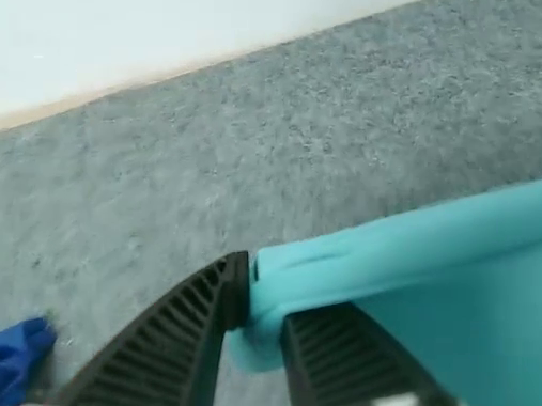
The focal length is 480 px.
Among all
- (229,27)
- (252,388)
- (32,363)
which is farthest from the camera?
(229,27)

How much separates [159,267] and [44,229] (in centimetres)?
9.4

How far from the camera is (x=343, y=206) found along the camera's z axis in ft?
0.94

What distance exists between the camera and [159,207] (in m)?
0.32

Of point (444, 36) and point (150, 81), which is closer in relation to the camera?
point (444, 36)

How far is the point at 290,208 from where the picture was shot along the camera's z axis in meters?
0.29

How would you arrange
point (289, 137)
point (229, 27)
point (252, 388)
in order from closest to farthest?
point (252, 388) → point (289, 137) → point (229, 27)

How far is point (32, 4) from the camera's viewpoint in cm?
32.3

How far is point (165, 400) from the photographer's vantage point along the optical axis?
0.273ft

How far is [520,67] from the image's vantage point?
304mm

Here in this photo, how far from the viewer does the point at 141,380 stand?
8.7 centimetres

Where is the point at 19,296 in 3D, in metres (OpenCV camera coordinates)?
(-0.158, 0.059, 0.310)

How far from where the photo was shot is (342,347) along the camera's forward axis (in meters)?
0.10

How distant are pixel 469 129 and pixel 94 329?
254 millimetres

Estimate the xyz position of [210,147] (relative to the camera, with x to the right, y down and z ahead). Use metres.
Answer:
(-0.042, -0.038, 0.332)

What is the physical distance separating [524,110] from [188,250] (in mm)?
222

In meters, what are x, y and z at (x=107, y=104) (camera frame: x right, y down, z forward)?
(-0.127, -0.077, 0.375)

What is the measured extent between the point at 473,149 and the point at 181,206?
185 mm

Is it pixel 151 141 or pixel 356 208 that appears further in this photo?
pixel 151 141

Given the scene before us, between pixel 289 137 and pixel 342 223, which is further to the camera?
pixel 289 137

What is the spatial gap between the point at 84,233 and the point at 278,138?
5.59 inches

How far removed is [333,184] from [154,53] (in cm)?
17.5

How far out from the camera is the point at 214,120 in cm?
34.3
